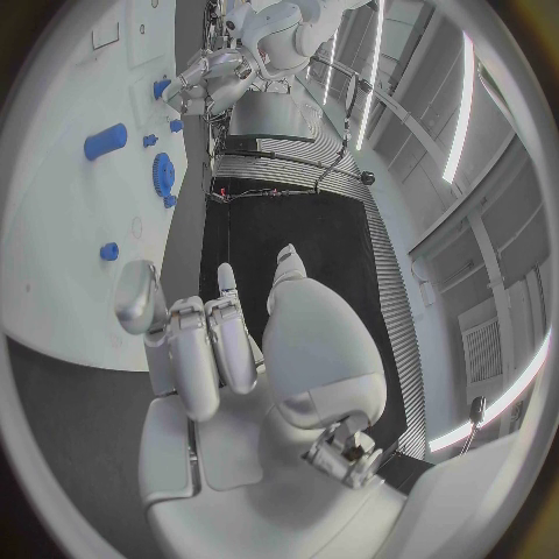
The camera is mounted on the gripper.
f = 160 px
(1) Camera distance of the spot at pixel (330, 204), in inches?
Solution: 51.9in
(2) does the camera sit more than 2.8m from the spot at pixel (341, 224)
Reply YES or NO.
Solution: NO
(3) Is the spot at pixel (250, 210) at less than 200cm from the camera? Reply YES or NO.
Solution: YES
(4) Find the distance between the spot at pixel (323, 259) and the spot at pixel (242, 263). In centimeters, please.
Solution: 58.4cm
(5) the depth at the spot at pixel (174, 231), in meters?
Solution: 0.308m
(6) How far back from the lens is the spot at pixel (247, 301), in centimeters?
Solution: 90.2cm
